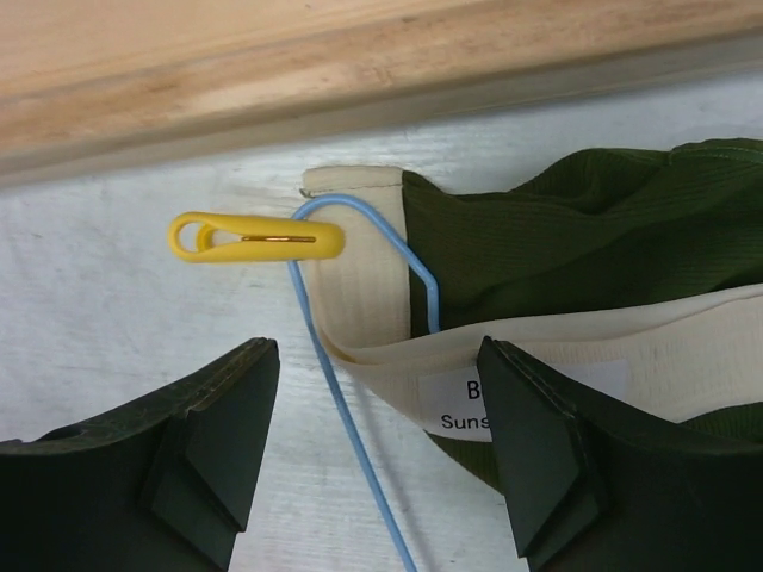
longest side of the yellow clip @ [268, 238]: 63mm.
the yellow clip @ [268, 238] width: 15mm.
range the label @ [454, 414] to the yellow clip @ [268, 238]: 85mm.
